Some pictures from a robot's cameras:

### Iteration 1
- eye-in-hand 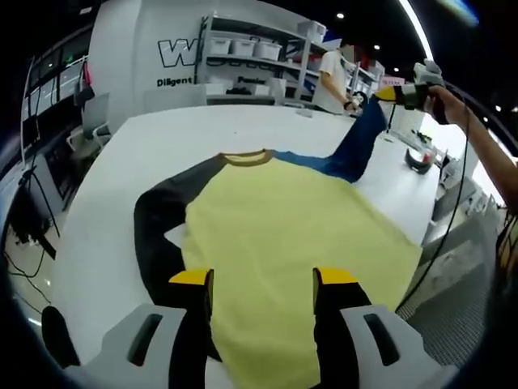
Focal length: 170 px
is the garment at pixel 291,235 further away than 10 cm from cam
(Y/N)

Y


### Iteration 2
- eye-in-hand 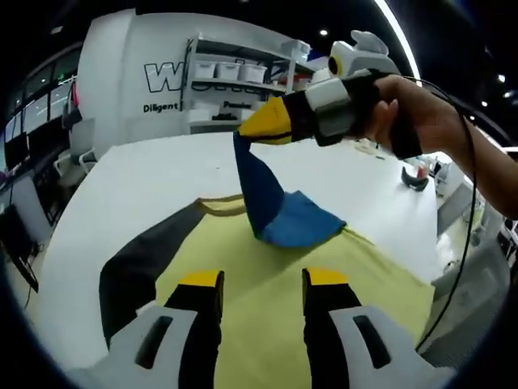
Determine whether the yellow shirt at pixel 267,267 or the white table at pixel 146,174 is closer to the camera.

yellow shirt

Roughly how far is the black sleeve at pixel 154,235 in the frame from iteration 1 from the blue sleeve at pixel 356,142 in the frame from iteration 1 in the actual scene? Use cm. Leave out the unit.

44.3


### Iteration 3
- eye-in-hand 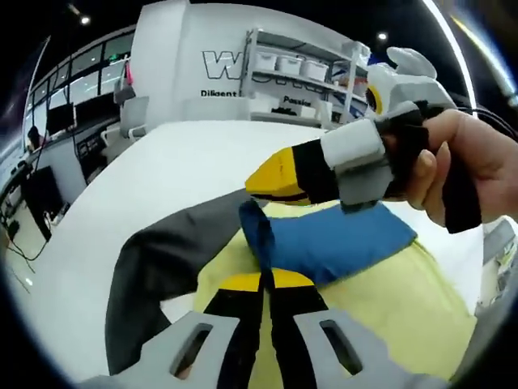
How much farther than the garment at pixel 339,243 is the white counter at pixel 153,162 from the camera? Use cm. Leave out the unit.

15.2

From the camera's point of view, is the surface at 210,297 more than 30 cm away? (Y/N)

N

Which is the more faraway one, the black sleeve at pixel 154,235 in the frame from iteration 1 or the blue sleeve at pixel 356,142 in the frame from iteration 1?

blue sleeve

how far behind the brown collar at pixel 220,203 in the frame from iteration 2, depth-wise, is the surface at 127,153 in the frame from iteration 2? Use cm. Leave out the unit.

24.6


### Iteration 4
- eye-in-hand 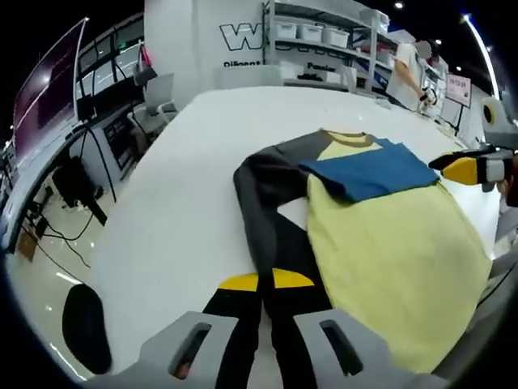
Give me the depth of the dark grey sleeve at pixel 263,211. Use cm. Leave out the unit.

16.6

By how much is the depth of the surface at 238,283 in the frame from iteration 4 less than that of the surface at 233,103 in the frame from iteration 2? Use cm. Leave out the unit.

246.6

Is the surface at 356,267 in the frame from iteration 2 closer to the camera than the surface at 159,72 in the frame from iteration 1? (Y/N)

Y

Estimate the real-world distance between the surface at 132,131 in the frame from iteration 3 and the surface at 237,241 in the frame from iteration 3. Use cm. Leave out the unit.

175.3

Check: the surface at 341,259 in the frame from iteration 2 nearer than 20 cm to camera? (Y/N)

N

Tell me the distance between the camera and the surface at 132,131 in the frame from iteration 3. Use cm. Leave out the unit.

123.0

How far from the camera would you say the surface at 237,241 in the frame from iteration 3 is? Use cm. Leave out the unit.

18.1

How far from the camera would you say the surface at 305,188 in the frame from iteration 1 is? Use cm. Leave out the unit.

33.4

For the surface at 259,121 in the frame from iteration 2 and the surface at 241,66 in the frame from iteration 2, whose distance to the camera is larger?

surface at 241,66 in the frame from iteration 2

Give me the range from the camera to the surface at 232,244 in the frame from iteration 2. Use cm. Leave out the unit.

24.7

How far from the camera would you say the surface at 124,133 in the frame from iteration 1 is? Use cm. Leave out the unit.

51.1

